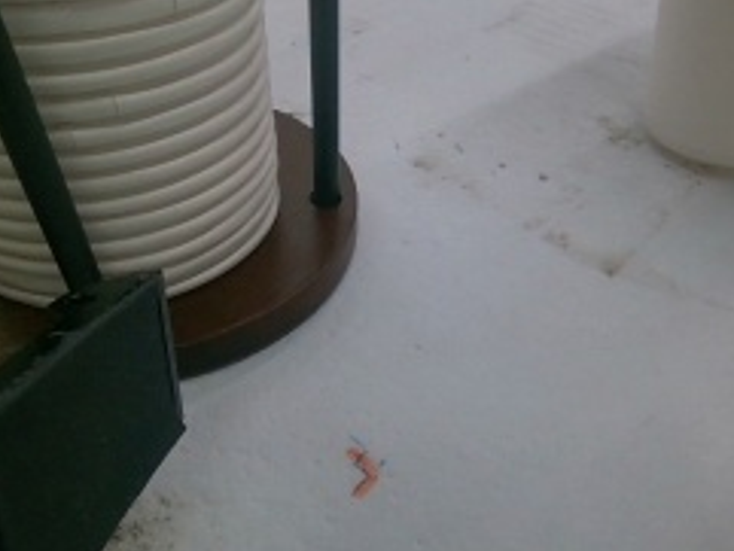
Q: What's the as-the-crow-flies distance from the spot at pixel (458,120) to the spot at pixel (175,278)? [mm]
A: Around 127 mm, point to point.
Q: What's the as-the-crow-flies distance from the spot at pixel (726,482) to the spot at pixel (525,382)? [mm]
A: Around 47 mm, point to point.
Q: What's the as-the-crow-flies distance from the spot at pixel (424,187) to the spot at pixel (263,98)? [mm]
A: Around 69 mm, point to point.
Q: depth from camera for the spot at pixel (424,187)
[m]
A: It's about 0.20 m away.
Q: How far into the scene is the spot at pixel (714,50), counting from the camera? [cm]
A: I'd estimate 19 cm.
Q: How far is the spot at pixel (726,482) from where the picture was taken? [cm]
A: It's about 13 cm away.
